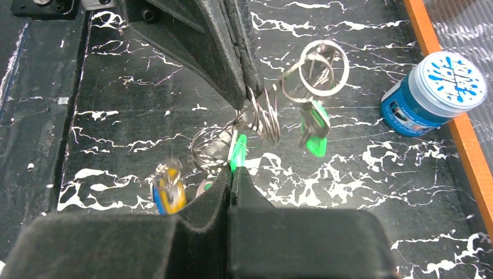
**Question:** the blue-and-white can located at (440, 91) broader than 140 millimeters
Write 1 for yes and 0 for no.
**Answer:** 0

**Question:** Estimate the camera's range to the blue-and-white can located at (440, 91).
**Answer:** 229 millimeters

